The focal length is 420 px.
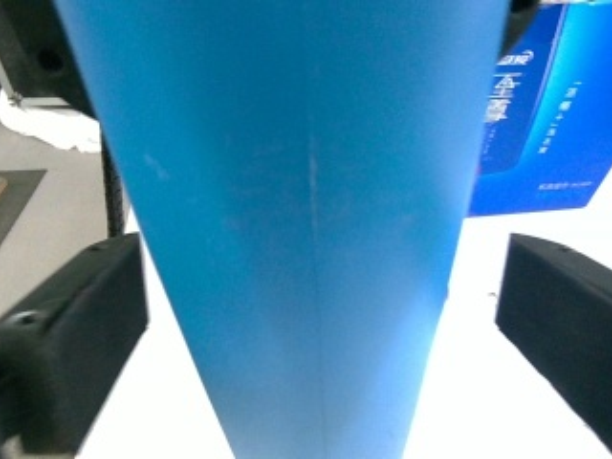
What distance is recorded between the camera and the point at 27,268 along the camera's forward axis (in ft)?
3.61

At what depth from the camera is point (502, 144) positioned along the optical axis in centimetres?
30.6

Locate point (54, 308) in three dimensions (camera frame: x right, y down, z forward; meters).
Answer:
(-0.040, 0.013, 0.064)

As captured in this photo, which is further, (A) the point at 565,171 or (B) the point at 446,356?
(A) the point at 565,171

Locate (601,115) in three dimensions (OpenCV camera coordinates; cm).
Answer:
(21.0, -8.1, 30.6)

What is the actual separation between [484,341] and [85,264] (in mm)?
244

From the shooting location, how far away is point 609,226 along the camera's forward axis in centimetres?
34.8

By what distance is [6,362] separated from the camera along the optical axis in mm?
60

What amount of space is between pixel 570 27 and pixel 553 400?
0.710ft

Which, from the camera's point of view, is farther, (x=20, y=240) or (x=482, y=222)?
(x=20, y=240)

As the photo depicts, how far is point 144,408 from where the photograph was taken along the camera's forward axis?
0.22 metres

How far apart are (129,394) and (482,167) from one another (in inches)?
11.16

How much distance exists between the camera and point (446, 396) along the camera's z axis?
23.2 centimetres

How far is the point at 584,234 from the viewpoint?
1.116ft

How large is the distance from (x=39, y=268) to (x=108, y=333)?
1.25m

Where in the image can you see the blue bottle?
[289, 220]

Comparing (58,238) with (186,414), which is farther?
(58,238)

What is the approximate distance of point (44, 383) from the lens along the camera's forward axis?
0.197ft
